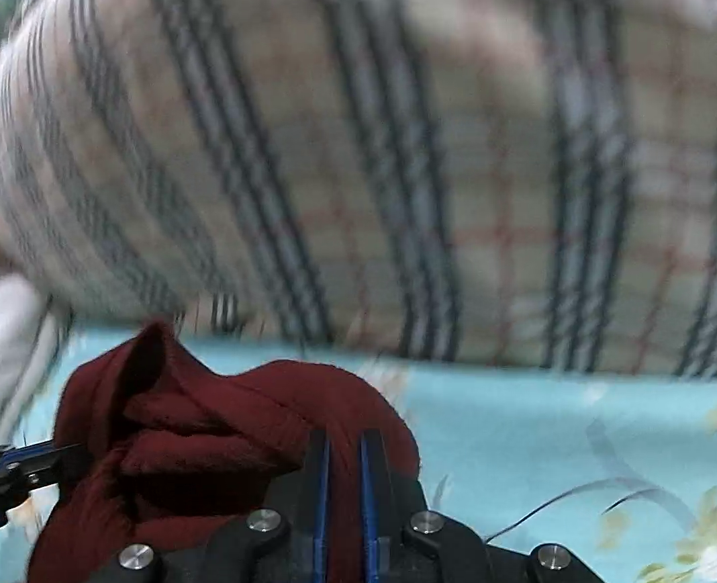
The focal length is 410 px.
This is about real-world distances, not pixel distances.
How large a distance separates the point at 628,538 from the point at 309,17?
10.70 inches

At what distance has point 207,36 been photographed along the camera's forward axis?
0.530 ft

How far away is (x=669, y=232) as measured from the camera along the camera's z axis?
0.144m

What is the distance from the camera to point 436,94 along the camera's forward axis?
152 millimetres

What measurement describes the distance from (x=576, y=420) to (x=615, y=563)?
0.250 ft

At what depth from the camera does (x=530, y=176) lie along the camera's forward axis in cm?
15.9

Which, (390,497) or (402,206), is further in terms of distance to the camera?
(402,206)

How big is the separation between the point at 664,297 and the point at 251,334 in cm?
25.9

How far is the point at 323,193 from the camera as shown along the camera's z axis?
201 mm

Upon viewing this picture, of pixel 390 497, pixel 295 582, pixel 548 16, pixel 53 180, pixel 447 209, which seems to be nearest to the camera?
pixel 295 582

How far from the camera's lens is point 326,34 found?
0.487 ft

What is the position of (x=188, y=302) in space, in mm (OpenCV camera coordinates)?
(-135, 7, 310)

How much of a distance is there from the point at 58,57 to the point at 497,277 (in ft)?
1.055

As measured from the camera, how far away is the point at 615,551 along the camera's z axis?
0.136m

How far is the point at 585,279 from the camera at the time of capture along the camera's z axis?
173 millimetres

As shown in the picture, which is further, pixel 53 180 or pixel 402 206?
pixel 53 180

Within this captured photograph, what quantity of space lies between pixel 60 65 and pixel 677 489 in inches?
17.82

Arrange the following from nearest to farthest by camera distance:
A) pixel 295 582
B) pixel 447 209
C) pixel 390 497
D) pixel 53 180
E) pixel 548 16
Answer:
pixel 295 582 < pixel 390 497 < pixel 548 16 < pixel 447 209 < pixel 53 180

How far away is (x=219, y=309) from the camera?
0.981 feet

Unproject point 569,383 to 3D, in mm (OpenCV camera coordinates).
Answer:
(106, 43, 183)

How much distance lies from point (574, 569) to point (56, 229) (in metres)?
0.427

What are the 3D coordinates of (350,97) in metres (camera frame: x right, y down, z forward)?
(-0.003, -0.084, 0.164)

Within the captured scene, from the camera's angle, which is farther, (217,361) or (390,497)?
(217,361)
